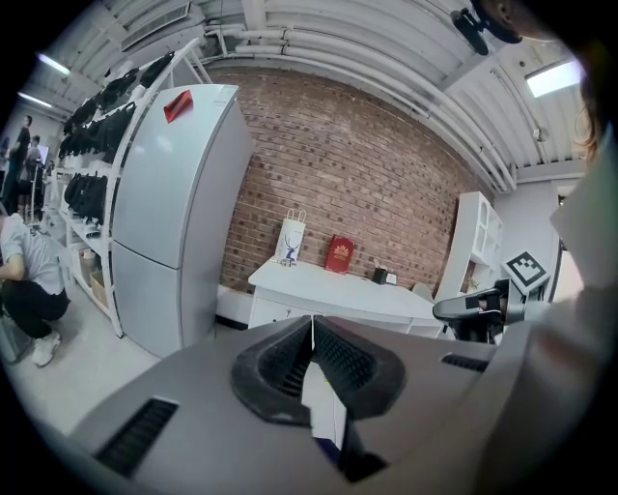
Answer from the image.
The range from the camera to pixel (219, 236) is 0.848 m.
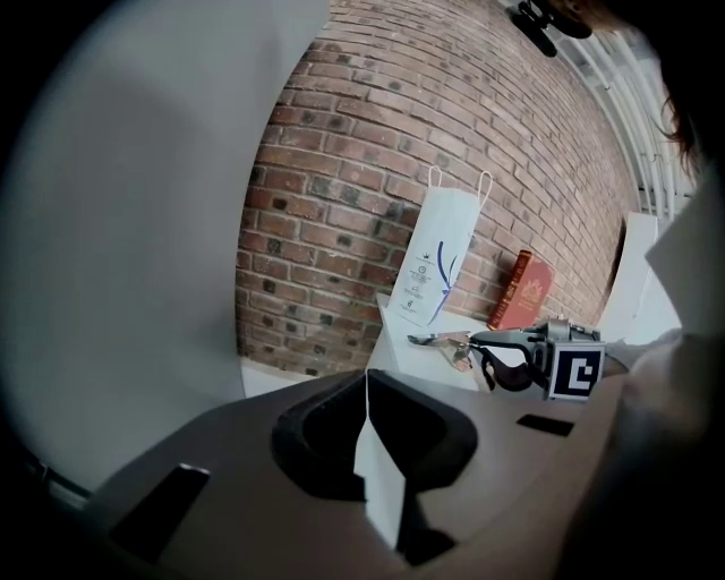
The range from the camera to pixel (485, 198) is 0.395 m.
